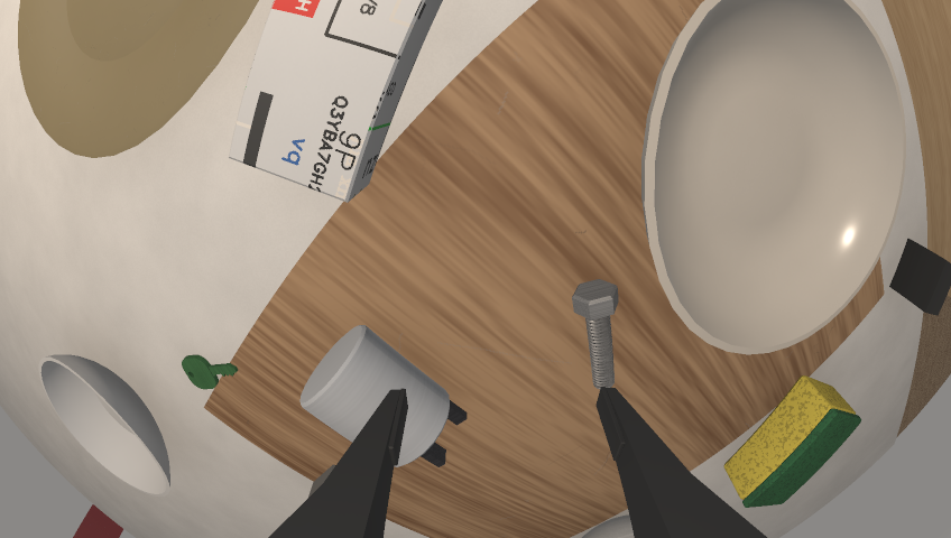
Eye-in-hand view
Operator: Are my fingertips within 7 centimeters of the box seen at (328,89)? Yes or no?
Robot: No
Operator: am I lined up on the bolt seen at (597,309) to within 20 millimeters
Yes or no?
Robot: No
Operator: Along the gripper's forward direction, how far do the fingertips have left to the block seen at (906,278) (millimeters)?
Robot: About 29 millimeters
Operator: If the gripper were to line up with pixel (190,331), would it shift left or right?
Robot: Left
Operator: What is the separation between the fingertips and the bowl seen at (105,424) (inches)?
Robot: About 12.5 inches
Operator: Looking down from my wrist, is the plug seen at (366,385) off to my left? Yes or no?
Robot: Yes
